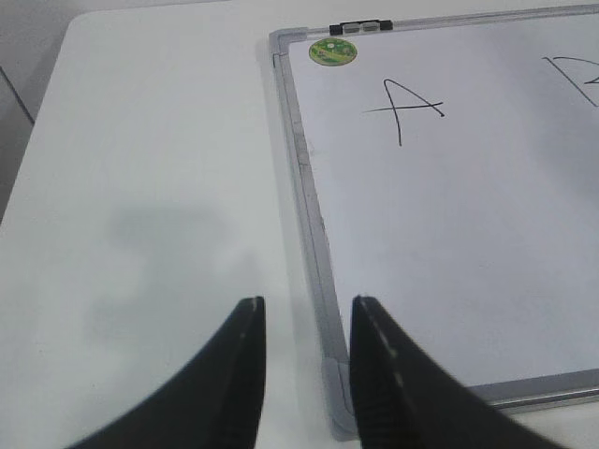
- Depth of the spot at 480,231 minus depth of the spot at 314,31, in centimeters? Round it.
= -20
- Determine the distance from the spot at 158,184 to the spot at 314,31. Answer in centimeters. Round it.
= 31
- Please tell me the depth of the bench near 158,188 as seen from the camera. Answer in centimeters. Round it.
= 45
